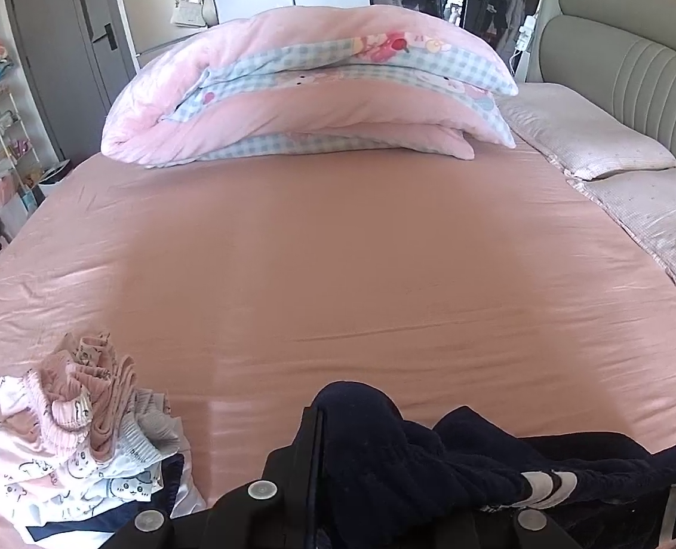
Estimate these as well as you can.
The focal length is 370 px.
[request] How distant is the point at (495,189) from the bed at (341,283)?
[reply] About 39.1cm.
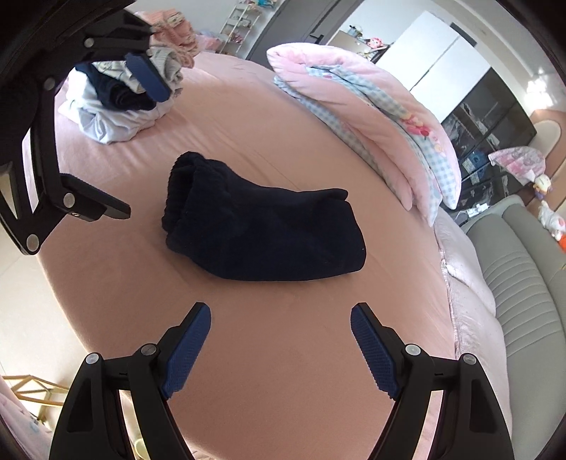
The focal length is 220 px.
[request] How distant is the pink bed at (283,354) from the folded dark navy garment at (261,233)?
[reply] About 11.7cm.
